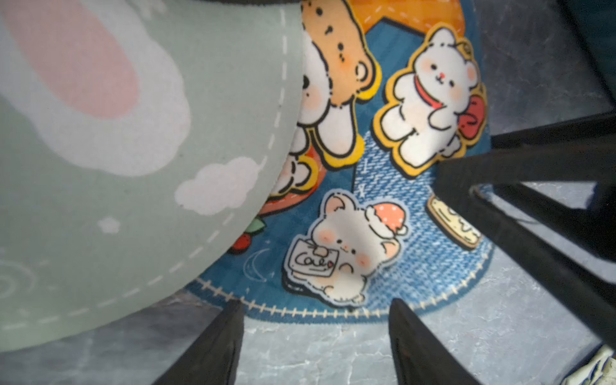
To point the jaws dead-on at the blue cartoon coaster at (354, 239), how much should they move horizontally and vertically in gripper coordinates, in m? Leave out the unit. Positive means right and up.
[0.02, 0.02]
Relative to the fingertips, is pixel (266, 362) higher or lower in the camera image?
lower
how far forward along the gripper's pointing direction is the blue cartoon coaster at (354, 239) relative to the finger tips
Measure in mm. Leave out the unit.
20
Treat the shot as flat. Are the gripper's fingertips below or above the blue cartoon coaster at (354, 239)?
below
